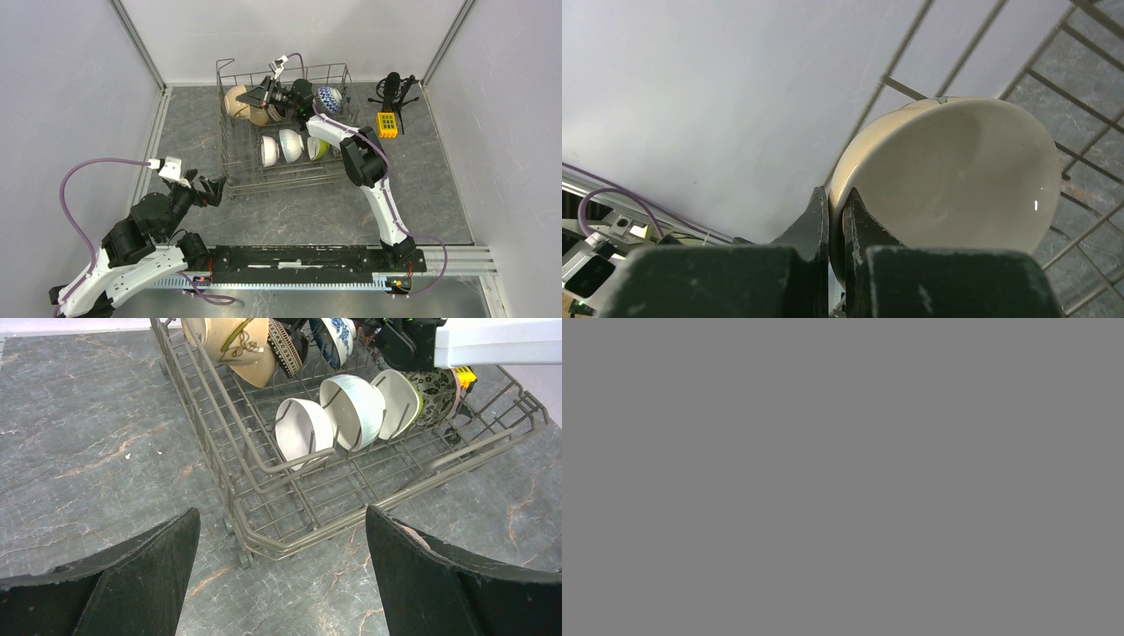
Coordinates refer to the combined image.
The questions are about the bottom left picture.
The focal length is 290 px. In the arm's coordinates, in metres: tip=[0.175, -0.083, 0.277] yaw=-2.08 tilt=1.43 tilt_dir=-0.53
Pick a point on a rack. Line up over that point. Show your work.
Rack: at (318, 530)
Going straight down, the gripper lands at: (253, 597)
Error right in the image ≈ 0.052 m
Error up in the image ≈ 0.037 m
Image right, in the arm's axes = (cos(yaw), sin(yaw)) = (cos(-2.08), sin(-2.08)) = (-0.487, -0.873)
Image up, in the arm's axes = (-sin(yaw), cos(yaw)) = (0.873, -0.487)
Move = error right · image right + error up · image up = 0.052 · (-0.487, -0.873) + 0.037 · (0.873, -0.487) = (0.007, -0.063) m
Target = tip + move = (0.175, -0.083) + (0.007, -0.063) = (0.182, -0.146) m
Distance to move = √(0.007² + (-0.063)²) = 0.063 m
Lined up to begin with (within 0.02 m)? 0.063 ≥ 0.02, so no
